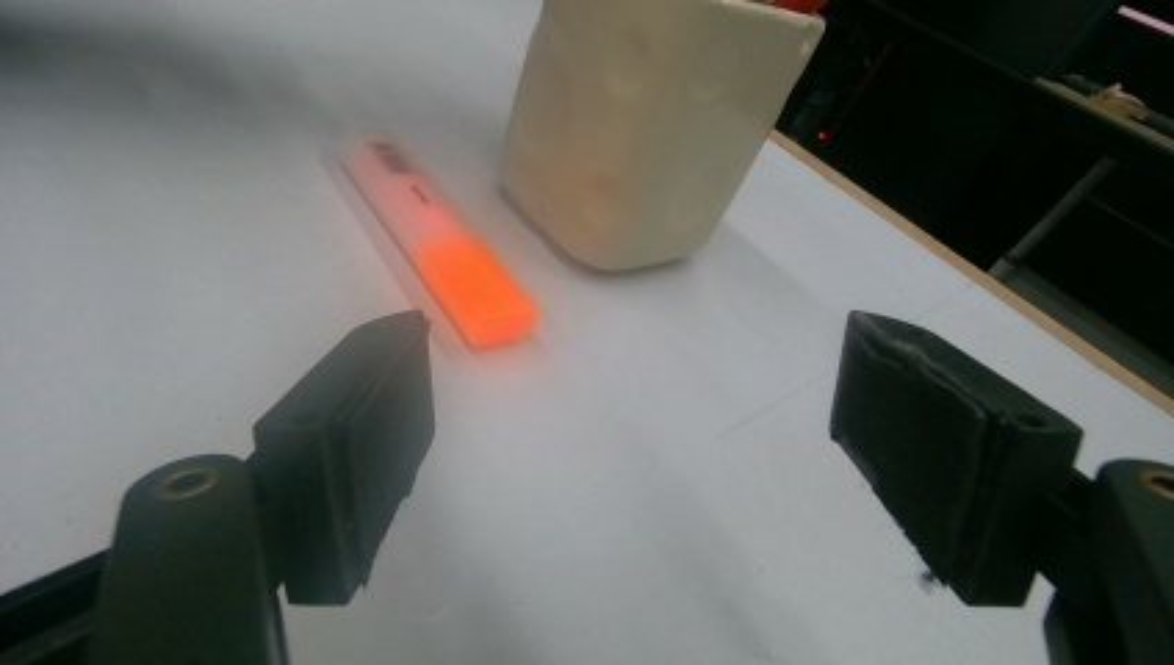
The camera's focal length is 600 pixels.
**What's the minimum gripper opening that fits around the orange highlighter?
a: 21 mm
b: 37 mm**
a

**How far off is the orange highlighter from whoever took this picture?
a: 126 mm
b: 86 mm
c: 184 mm**
c

